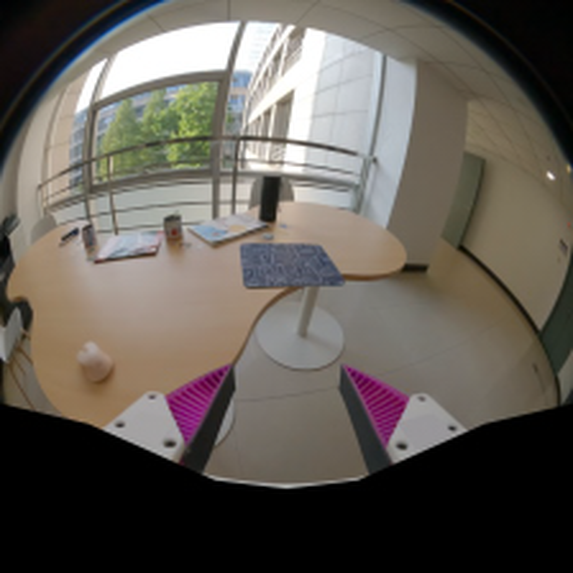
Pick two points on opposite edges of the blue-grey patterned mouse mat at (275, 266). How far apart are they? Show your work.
Physical size ≈ 30.9 cm
Edges: (241, 266), (336, 266)
Apparent size = 336 − 241 = 95 px
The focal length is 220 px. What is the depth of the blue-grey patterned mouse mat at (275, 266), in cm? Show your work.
Distance = focal length × physical size ÷ apparent size = 220 × 30.9 ÷ 95 = 71.6 cm
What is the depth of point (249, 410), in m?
1.00
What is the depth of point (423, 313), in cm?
180.8
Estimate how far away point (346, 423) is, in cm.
98.3
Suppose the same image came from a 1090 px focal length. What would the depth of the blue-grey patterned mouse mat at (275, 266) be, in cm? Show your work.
Distance = focal length × physical size ÷ apparent size = 1090 × 30.9 ÷ 95 = 354.5 cm
